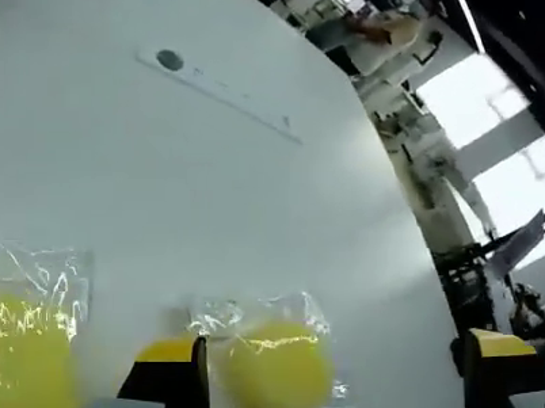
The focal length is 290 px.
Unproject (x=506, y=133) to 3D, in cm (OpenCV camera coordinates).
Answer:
(388.8, -124.9, 356.7)

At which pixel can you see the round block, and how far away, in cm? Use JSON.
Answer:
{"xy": [279, 369], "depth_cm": 18.0}

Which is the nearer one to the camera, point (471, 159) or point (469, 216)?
point (469, 216)

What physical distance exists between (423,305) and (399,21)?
1950 mm

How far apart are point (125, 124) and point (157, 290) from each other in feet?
0.506

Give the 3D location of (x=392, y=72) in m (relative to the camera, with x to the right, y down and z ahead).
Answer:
(1.391, -1.625, 3.012)

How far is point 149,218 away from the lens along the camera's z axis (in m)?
0.220

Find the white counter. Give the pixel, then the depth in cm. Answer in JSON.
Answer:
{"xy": [99, 151], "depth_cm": 21.0}

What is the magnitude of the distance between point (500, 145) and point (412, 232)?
4649mm

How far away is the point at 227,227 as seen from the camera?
27.4 centimetres

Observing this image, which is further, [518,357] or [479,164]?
[479,164]

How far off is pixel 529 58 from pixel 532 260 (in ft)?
10.482

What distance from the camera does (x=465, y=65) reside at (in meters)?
4.200

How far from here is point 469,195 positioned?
3770 mm

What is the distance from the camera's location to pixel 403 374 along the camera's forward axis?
1.093ft

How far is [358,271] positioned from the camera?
393 millimetres

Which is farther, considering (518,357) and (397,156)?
(397,156)

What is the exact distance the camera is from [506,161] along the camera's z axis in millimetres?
3522

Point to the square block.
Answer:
(4,347)

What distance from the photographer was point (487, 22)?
3095mm
